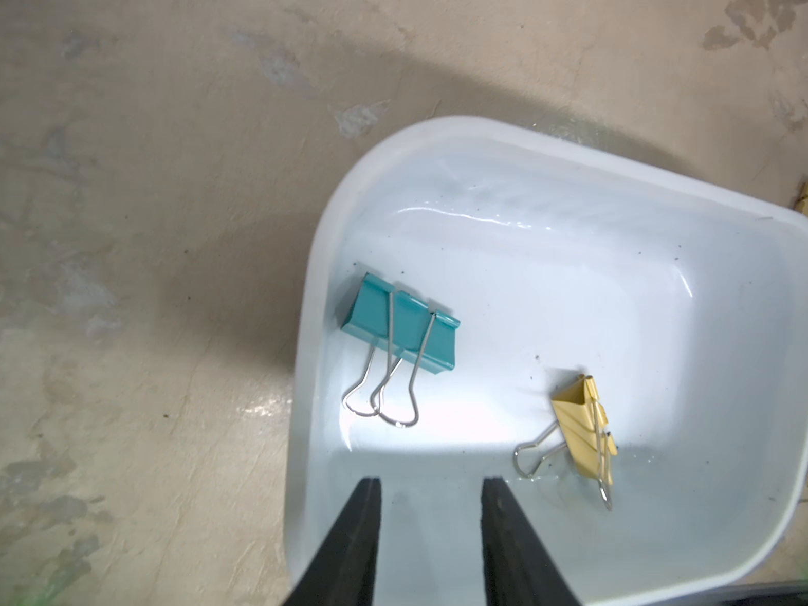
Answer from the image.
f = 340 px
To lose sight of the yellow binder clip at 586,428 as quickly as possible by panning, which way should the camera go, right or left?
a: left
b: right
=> a
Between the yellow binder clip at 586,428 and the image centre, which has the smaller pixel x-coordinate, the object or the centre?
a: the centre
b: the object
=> a
